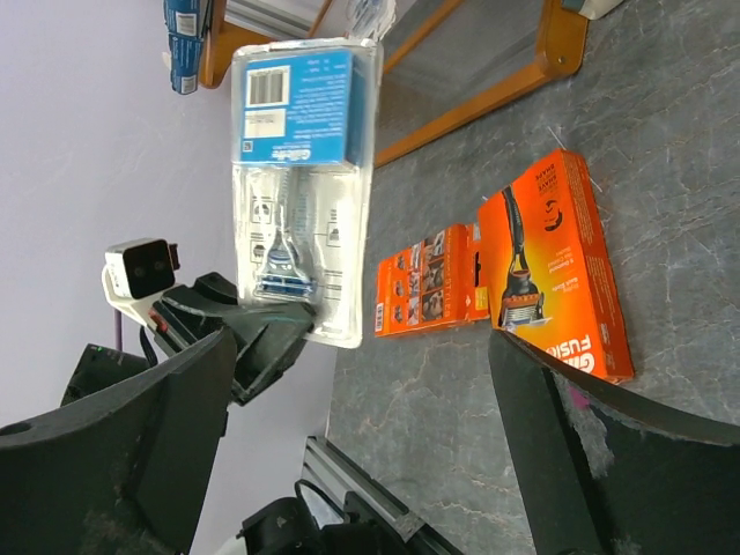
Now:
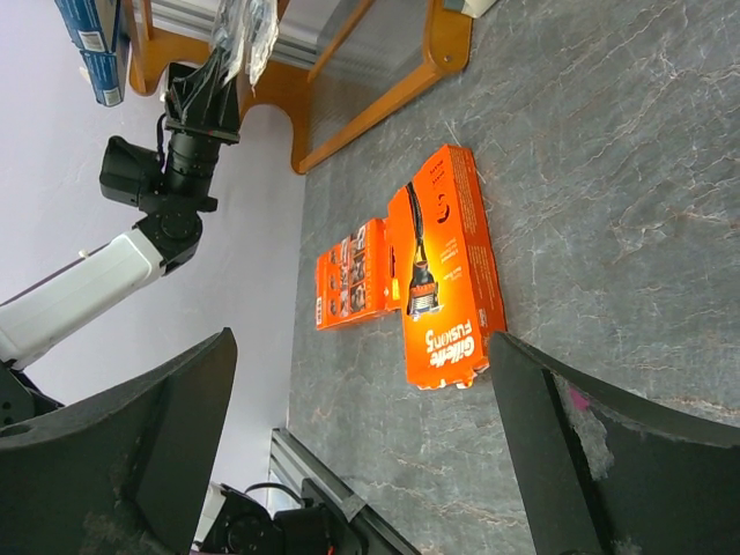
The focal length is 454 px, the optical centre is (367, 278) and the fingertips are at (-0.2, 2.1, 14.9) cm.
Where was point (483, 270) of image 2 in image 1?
[602, 283]
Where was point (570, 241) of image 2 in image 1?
[722, 256]
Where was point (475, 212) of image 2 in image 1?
[591, 221]
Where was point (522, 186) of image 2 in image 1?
[652, 196]
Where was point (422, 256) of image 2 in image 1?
[522, 265]
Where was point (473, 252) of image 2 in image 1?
[591, 263]
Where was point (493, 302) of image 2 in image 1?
[614, 318]
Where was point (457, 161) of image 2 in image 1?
[570, 166]
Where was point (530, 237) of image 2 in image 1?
[663, 250]
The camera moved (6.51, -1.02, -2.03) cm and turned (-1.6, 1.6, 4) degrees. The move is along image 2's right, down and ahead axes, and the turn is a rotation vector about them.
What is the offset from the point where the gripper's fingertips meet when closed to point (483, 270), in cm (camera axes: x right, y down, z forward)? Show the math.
Same point in image 1: (602, 283)
Lens distortion: small
Without the rotation = (602, 283) rotated by (1.6, -1.6, -4) degrees = (586, 255)
Disparity in x = 586 − 483 = 103 px
Pixels from centre = 586 − 367 = 219 px
Depth = (focal length × move right − pixels from centre × move ahead) ÷ disparity = (454 × 6.51 − 219 × (-2.03)) ÷ 103 = (2955.54 − (-444.57)) ÷ 103 = 3400.11 ÷ 103 = 33.0 cm
Right of the camera = (x − centre x) × depth ÷ focal length = (483 − 367) × 33.0 ÷ 454 = 8.4 cm
Down from the camera = (y − centre y) × depth ÷ focal length = (270 − 278) × 33.0 ÷ 454 = -0.6 cm
Offset = (right, down, depth) − fingertips = (8.4, -0.6, 33.0) − (-0.2, 2.1, 14.9) = (8.6, -2.7, 18.1) cm
Between the fingers? no
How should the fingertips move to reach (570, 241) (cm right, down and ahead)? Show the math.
Same point in image 1: (722, 256)
Lens distortion: small
Without the rotation = (722, 256) rotated by (1.6, -1.6, -4) degrees = (700, 220)
Disparity in x = 700 − 570 = 130 px
Pixels from centre = 700 − 367 = 333 px
Depth = (focal length × move right − pixels from centre × move ahead) ÷ disparity = (454 × 6.51 − 333 × (-2.03)) ÷ 130 = (2955.54 − (-675.99)) ÷ 130 = 3631.53 ÷ 130 = 27.9 cm
Right of the camera = (x − centre x) × depth ÷ focal length = (570 − 367) × 27.9 ÷ 454 = 12.5 cm
Down from the camera = (y − centre y) × depth ÷ focal length = (241 − 278) × 27.9 ÷ 454 = -2.3 cm
Offset = (right, down, depth) − fingertips = (12.5, -2.3, 27.9) − (-0.2, 2.1, 14.9) = (12.7, -4.4, 13.0) cm
Between the fingers? no
